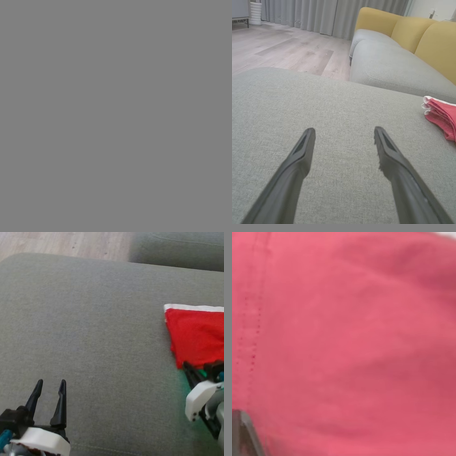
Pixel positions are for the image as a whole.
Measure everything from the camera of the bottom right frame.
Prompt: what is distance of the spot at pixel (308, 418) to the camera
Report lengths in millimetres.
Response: Roughly 98 mm

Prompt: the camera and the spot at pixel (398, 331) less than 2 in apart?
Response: No

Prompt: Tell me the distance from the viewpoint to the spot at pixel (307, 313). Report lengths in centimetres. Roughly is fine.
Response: Roughly 12 cm

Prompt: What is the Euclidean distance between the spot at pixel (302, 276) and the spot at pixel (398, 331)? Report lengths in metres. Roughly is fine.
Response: Roughly 0.04 m

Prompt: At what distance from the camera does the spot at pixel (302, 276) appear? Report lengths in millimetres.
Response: Roughly 124 mm

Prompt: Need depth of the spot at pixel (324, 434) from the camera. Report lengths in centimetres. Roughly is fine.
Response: Roughly 10 cm

